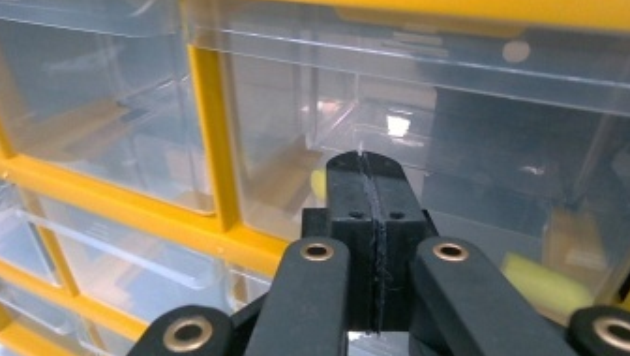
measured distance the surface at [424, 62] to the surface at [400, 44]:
0.6 cm
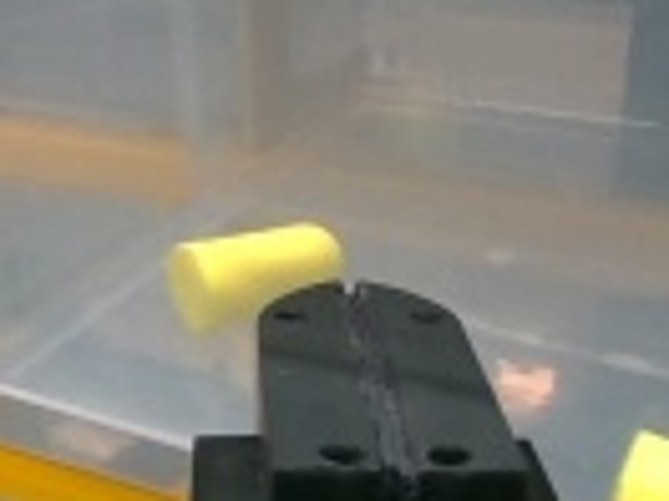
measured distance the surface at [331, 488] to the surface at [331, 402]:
1.2 cm
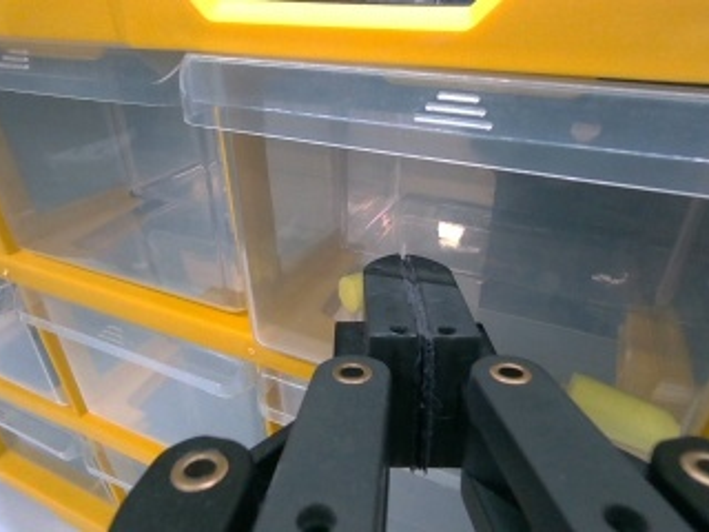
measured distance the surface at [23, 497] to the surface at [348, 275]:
35.2 cm
